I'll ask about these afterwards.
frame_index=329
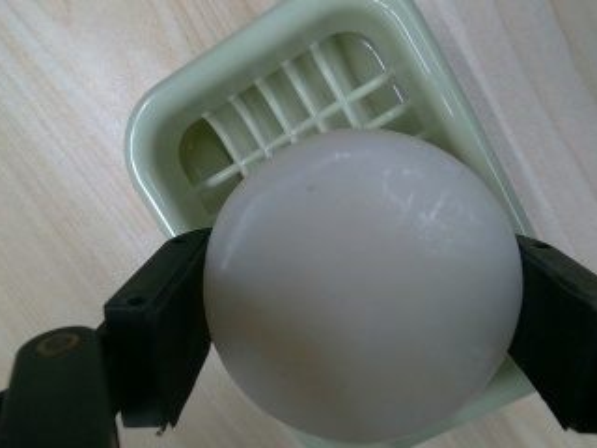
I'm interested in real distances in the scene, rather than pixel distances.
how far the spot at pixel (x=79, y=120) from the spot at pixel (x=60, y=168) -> 0.018 m
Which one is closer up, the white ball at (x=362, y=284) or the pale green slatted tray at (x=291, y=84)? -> the white ball
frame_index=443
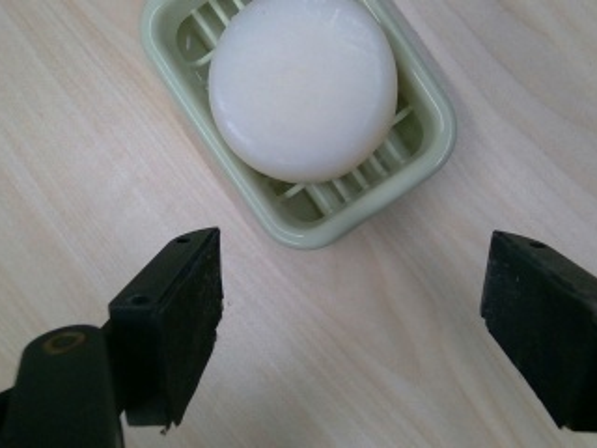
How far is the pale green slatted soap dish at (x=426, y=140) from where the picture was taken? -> 0.155 m
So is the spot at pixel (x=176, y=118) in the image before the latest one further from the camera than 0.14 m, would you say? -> no
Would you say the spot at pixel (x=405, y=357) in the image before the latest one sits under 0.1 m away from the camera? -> yes
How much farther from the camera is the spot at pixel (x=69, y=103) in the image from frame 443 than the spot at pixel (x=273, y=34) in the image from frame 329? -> 0.100 m
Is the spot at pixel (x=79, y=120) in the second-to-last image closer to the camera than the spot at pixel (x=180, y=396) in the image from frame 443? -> no
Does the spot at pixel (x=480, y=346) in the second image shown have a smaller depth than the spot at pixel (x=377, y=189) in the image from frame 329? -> no
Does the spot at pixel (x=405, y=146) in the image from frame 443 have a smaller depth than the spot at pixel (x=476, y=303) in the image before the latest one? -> no
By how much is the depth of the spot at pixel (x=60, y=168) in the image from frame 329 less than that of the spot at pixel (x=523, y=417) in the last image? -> 0.035 m
